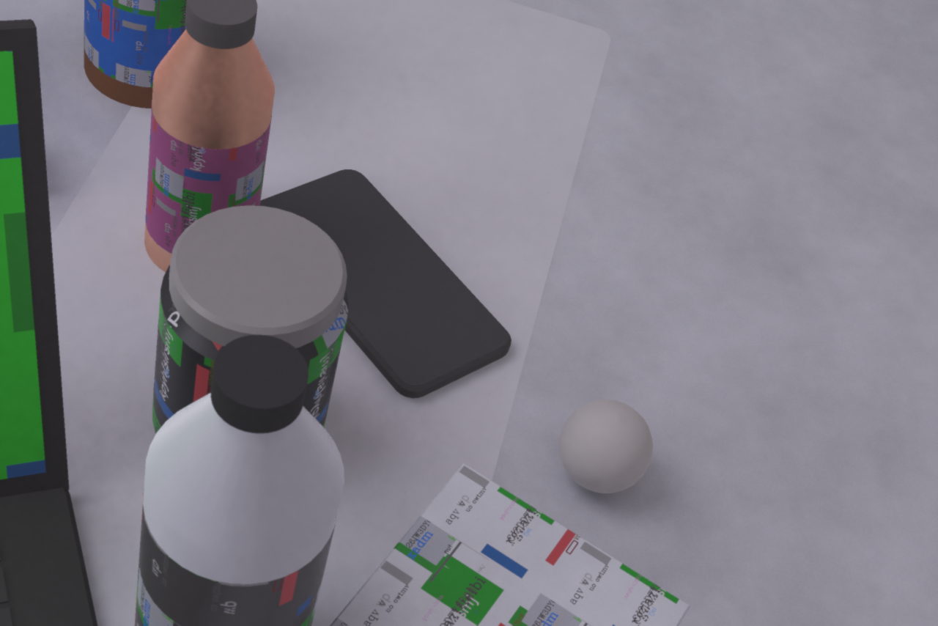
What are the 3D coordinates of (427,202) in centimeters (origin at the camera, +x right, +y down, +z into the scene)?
(-2.2, -5.9, 80.1)

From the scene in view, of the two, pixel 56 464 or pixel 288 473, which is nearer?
pixel 288 473

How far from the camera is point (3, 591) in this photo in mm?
589

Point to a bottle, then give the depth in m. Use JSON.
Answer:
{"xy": [207, 123], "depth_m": 0.656}

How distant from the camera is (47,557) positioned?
60.4cm

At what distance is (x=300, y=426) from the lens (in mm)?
491

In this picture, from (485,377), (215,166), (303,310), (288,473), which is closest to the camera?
(288,473)

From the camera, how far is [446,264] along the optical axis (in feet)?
2.539

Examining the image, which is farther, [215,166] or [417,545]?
[215,166]

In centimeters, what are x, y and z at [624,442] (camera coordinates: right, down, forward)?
(6.9, 5.8, 66.7)

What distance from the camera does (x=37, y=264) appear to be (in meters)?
0.575

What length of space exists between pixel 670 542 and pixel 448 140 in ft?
0.896

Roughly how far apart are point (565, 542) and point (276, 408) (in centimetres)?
19.2

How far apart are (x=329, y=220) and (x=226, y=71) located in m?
0.135

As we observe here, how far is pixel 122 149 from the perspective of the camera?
0.782 m

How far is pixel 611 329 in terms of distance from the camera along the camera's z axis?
767 millimetres

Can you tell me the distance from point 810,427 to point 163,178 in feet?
1.109

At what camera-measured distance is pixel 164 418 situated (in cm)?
64.2
